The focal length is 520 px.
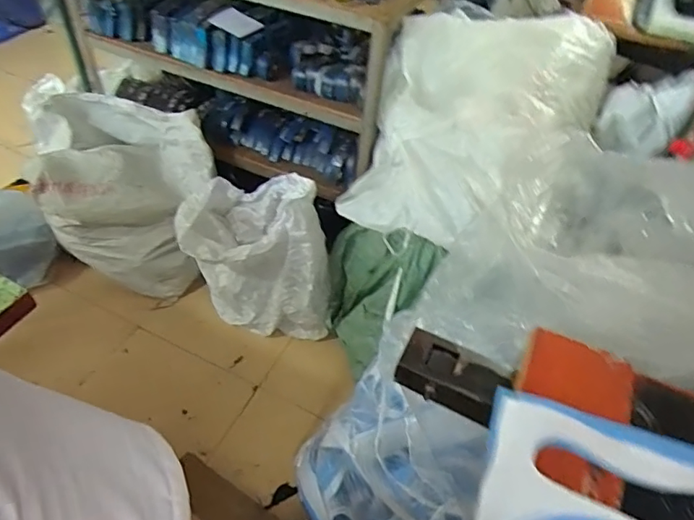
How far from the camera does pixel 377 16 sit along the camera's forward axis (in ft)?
4.430

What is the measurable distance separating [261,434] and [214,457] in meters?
0.155

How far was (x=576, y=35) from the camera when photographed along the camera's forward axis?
4.239 feet

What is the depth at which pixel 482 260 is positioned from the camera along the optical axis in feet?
2.978

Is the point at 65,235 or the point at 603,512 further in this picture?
the point at 65,235

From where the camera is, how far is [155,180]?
167.4 centimetres

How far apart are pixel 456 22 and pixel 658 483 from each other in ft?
3.882

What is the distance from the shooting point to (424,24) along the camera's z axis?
1.364 metres

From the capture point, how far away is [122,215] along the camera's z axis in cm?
161.6

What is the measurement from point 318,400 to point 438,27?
3.798 ft

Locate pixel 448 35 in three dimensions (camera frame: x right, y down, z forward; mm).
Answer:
(260, -577, 1348)

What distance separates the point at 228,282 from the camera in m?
1.736

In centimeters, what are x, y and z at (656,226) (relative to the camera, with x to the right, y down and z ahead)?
(47.1, -5.2, 80.5)

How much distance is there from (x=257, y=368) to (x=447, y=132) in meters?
0.976

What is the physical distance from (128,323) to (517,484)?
1.555 metres

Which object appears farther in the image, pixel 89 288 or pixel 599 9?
pixel 89 288

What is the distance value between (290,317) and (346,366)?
10.30 inches

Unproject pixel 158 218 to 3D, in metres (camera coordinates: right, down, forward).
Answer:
(-0.603, -0.131, 1.647)

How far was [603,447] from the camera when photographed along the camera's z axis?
513 mm

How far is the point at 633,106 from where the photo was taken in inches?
50.57

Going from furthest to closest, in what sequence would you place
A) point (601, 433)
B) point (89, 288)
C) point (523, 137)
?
point (89, 288)
point (523, 137)
point (601, 433)

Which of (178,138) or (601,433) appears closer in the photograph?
(601,433)

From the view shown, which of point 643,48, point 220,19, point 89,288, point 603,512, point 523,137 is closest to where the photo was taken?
point 603,512
